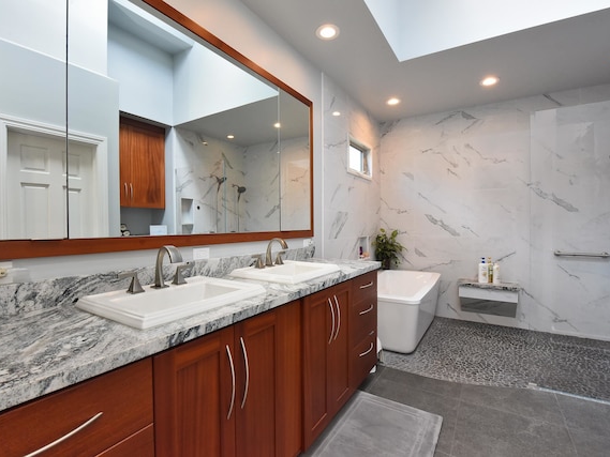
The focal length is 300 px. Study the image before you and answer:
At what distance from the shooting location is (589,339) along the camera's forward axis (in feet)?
9.79

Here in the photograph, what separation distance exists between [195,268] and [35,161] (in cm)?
80

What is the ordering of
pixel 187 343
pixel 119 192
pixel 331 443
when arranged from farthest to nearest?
pixel 331 443, pixel 119 192, pixel 187 343

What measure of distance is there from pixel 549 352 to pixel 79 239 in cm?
369

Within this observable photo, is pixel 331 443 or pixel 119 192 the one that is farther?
pixel 331 443

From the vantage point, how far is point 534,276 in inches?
128

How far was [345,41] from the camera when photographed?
2288 millimetres

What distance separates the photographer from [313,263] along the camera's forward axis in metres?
2.09

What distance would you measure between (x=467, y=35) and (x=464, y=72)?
50cm

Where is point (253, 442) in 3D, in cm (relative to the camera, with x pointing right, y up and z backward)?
(-20, -83, -116)

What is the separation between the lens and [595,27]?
2.09 m

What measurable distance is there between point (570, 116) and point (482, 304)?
7.12 feet

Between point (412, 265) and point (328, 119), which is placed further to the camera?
point (412, 265)

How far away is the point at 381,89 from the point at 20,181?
303 cm

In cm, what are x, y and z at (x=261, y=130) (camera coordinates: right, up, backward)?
(-31, 70, -213)

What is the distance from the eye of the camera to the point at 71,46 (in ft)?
3.83

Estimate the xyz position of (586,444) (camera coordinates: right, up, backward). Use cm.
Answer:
(155, -119, -161)

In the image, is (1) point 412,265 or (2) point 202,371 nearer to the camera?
(2) point 202,371

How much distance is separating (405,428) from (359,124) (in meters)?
2.98

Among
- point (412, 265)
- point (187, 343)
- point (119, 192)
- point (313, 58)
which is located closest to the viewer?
point (187, 343)

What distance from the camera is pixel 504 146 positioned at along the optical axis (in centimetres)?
339

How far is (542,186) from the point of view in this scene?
126 inches

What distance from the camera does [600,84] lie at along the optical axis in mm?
2952
